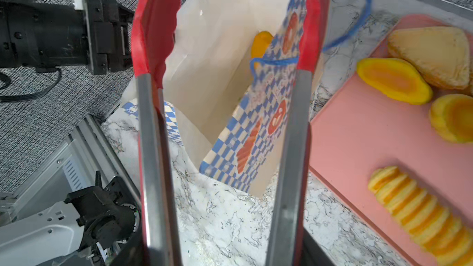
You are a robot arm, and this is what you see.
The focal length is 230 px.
Query: Hit the oval orange-centred roll seen at <394, 81> from its left side, as seen in the image: would it move toward the picture's middle?
A: yes
B: no
Result: B: no
Query: Fill the blank with left or right so the sentence is correct for the camera view: 'The gripper is not to the ___ of the round orange-centred bun seen at <464, 119>.'
A: left
B: right
Result: B: right
Query: Which side edge of the image is the flat pink tray seen at <367, 137> close to, left or right?
A: left
B: right
Result: B: right
Query: A stop to keep the round orange-centred bun seen at <464, 119> from being shoved away by the gripper should go on which side of the round orange-centred bun seen at <464, 119>, left or right, in the camera's view?
A: left
B: right
Result: B: right
Query: From the camera's view, to which side is the oval orange-centred roll seen at <394, 81> displaced from the gripper, left or right?
A: right
B: left
Result: A: right
Query: After a left-right mirror of this image, would the ridged striped roll seen at <424, 219> sit in the left or right half?
A: right
B: left
Result: B: left
